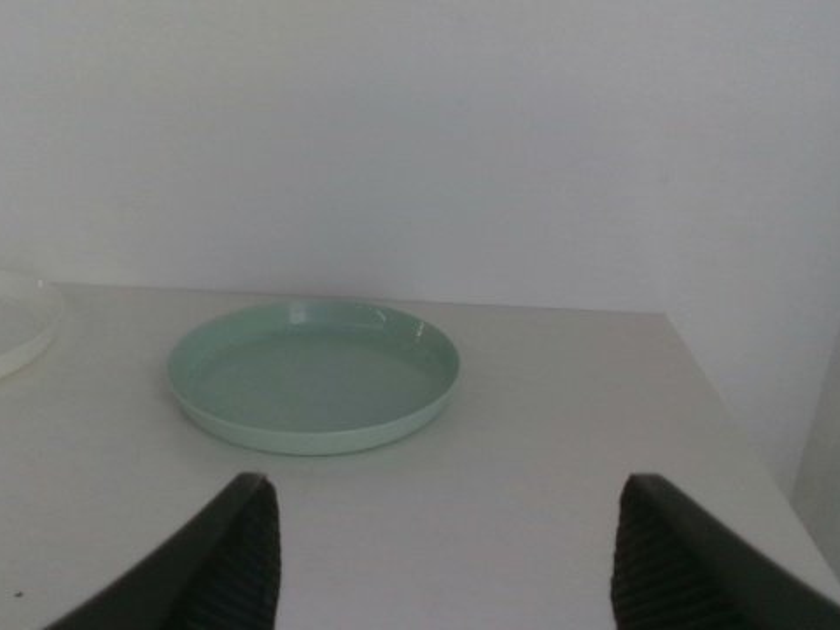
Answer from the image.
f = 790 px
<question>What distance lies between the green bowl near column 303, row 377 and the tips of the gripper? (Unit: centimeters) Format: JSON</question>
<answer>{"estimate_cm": 41.6}</answer>
